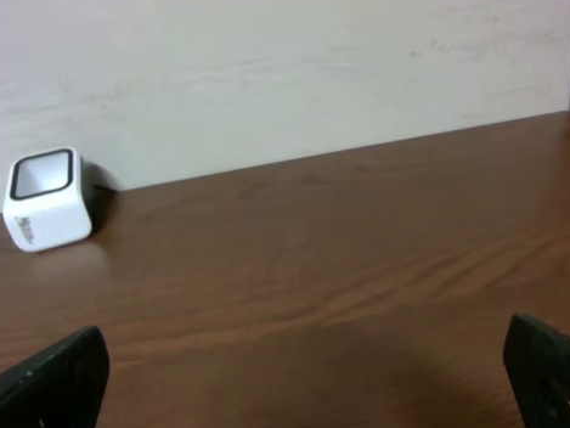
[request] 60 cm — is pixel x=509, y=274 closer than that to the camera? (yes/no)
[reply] Yes
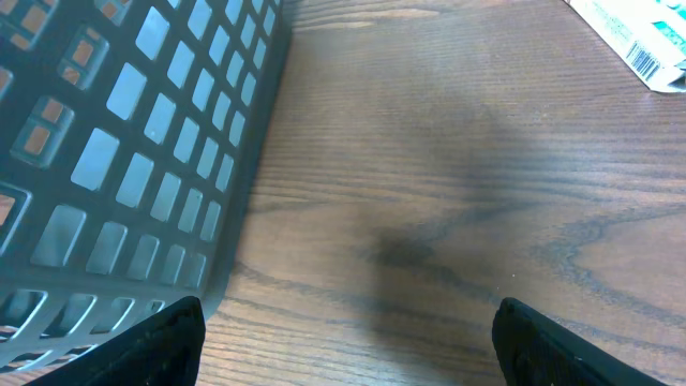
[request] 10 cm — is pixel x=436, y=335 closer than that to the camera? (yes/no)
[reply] No
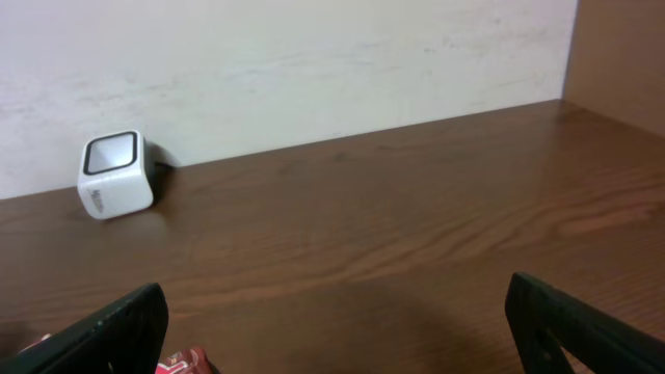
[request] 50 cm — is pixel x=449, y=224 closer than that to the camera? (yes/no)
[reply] Yes
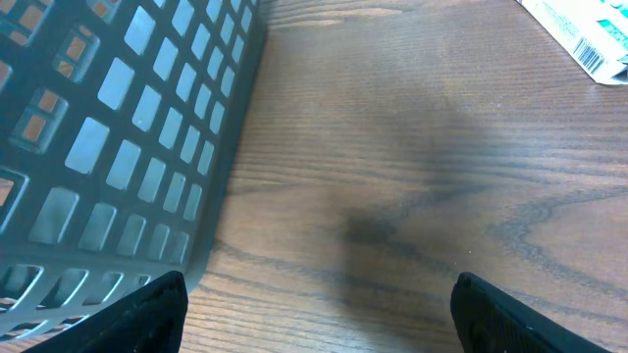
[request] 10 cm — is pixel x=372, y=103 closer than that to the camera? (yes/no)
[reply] No
